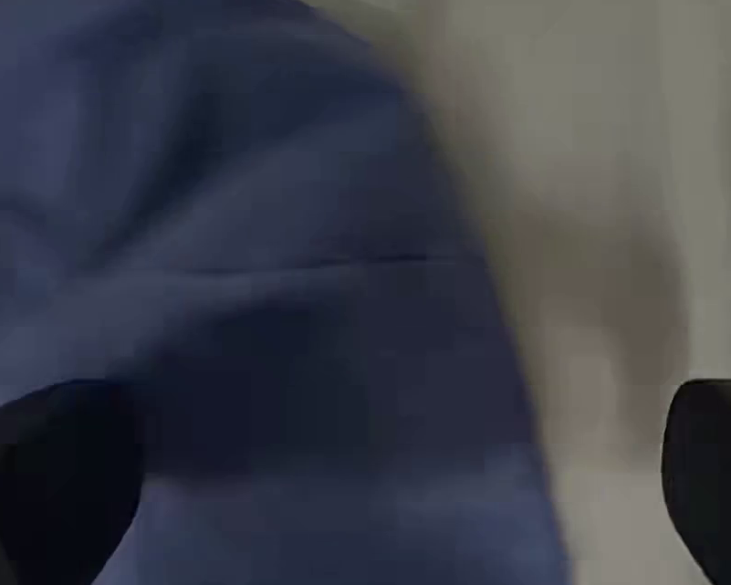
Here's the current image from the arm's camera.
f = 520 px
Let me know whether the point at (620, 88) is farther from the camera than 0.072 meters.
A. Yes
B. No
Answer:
A
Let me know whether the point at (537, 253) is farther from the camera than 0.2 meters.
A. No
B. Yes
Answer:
A
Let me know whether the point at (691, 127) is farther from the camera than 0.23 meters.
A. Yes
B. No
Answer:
B
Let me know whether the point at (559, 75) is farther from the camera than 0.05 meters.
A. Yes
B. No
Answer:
A
